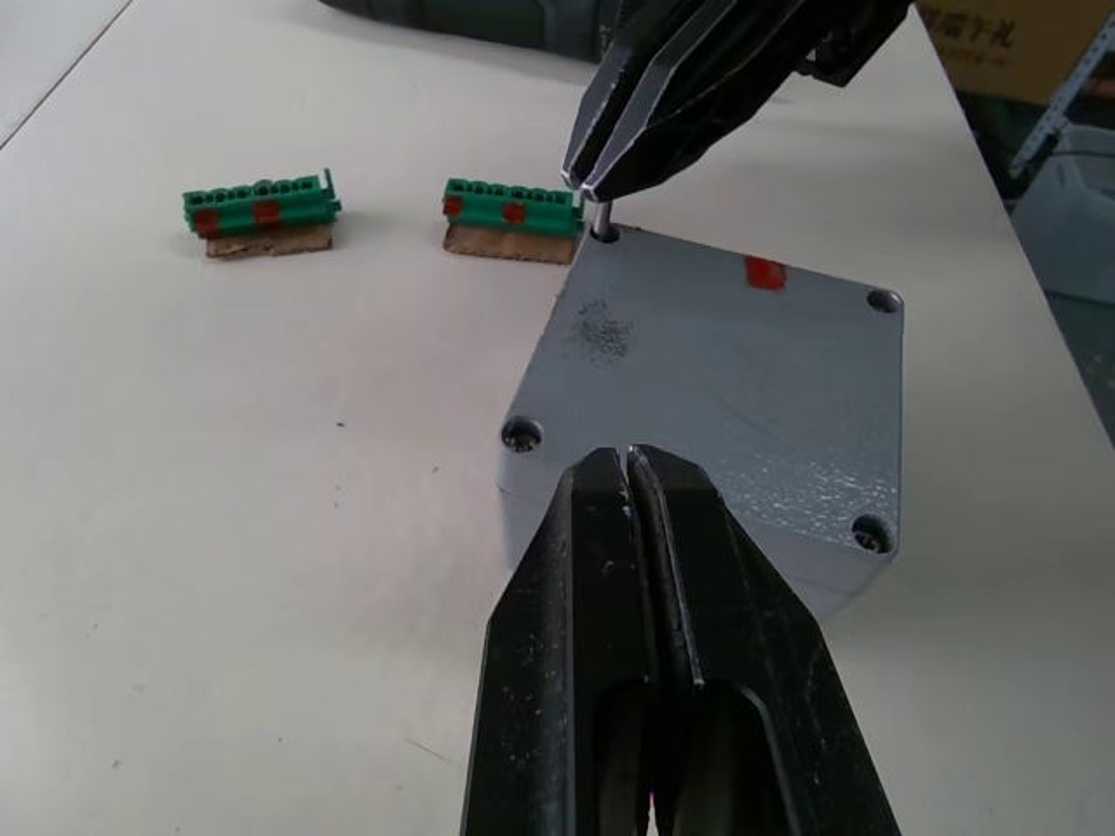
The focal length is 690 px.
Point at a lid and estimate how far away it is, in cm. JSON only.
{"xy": [732, 373], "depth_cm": 14.2}
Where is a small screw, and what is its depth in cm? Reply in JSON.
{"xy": [596, 220], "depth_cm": 15.8}
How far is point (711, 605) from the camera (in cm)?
6.3
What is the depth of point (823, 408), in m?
0.139
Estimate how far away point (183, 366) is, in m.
0.201
